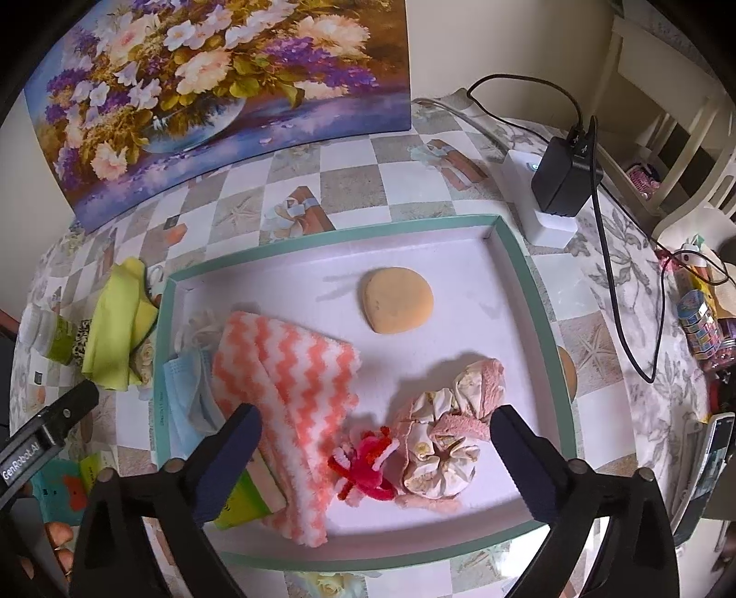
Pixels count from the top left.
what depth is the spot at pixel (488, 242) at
The spot at pixel (488, 242) is at a depth of 8.8in.
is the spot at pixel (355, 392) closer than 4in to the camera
no
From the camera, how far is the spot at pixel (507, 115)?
The scene depth at the spot at pixel (507, 115) is 13.4in.
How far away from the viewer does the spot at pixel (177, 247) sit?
The spot at pixel (177, 247) appears at a camera distance of 9.9in.
